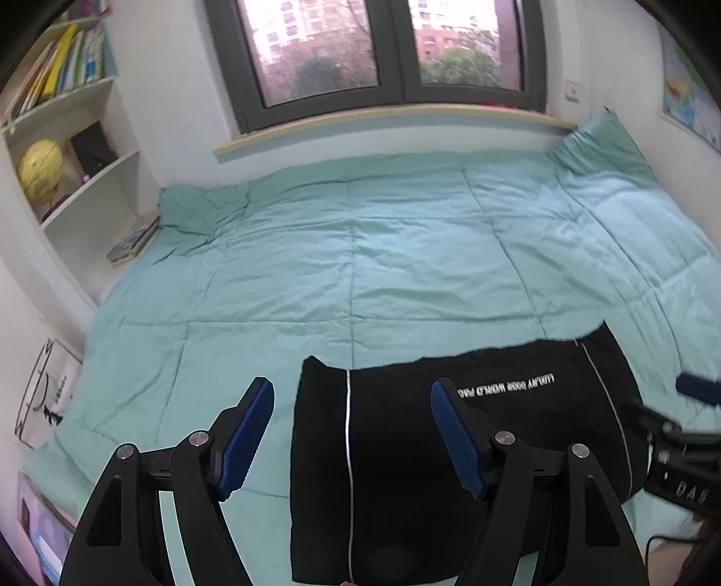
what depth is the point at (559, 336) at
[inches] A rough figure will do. The depth is 17 inches.
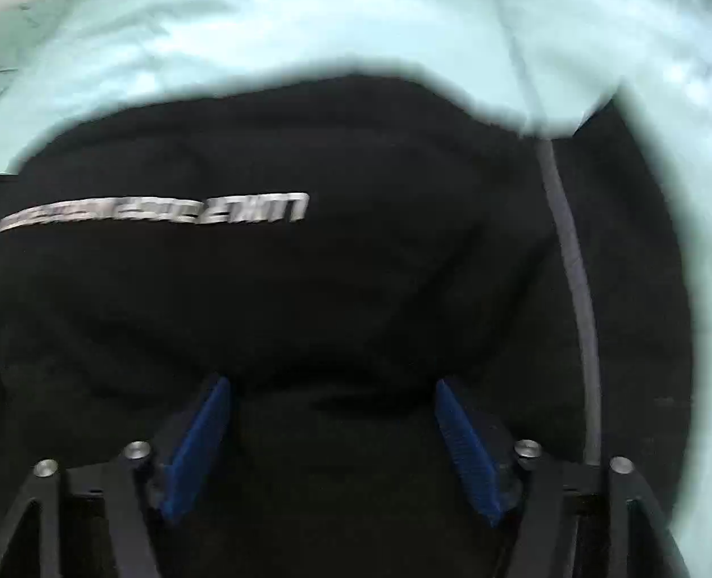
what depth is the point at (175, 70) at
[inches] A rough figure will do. The depth is 9 inches.
